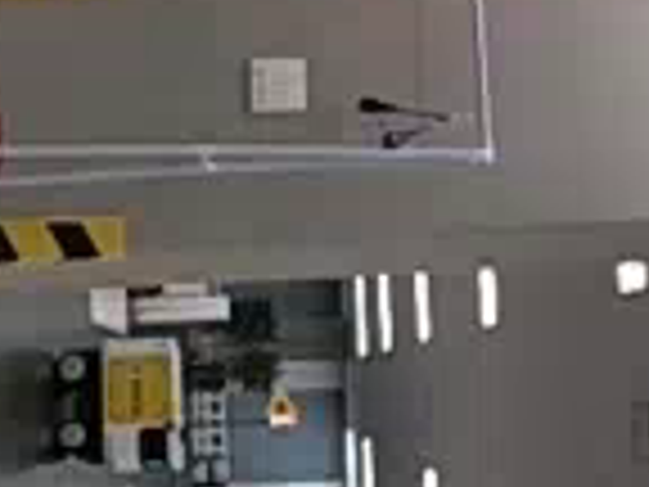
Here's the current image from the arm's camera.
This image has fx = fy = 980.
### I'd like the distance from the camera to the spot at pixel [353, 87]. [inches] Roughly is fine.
90 inches

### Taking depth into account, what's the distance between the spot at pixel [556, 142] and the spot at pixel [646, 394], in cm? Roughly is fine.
228 centimetres

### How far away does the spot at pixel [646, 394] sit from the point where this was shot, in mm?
4249 millimetres

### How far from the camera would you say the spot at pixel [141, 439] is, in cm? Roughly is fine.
529 centimetres

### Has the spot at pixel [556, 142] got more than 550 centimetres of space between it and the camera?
no

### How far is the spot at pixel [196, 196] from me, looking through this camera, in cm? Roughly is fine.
222 centimetres

